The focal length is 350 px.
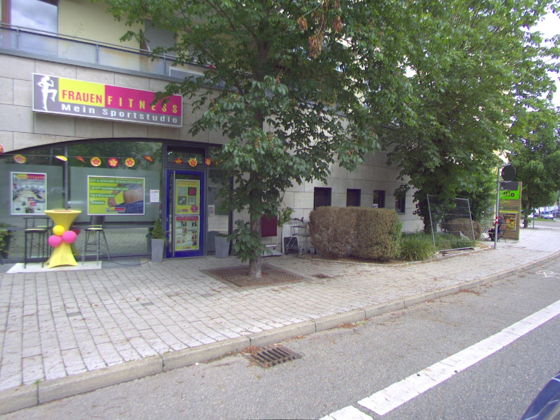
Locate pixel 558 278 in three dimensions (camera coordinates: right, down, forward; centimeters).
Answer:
(641, 152, 792)

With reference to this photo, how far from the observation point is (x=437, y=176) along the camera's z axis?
1121 cm

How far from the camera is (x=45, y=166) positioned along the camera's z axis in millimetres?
7633

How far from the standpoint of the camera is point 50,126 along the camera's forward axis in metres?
7.48

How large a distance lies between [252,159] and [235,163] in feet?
0.87

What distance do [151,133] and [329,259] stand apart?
5.40m

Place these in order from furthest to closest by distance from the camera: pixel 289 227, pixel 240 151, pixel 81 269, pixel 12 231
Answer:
pixel 289 227 > pixel 12 231 > pixel 81 269 > pixel 240 151

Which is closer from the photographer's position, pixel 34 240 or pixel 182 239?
pixel 34 240

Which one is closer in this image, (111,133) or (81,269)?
(81,269)

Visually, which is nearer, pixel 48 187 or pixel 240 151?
pixel 240 151

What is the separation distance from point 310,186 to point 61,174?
6659 millimetres

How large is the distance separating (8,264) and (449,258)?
36.7ft

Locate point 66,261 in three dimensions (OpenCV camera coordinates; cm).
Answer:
(-447, 104, 735)

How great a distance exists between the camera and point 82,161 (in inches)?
311

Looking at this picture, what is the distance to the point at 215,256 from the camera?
9.09 m

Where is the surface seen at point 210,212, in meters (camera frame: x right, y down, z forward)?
(-1.83, 0.07, 9.29)

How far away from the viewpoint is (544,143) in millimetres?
28187

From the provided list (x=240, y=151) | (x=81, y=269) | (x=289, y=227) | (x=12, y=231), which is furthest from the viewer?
(x=289, y=227)

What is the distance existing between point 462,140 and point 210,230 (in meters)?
8.12

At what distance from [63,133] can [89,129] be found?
52cm

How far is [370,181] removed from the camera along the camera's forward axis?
1275 cm

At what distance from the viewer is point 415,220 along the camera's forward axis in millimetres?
15098

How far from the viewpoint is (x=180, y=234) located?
8981 mm
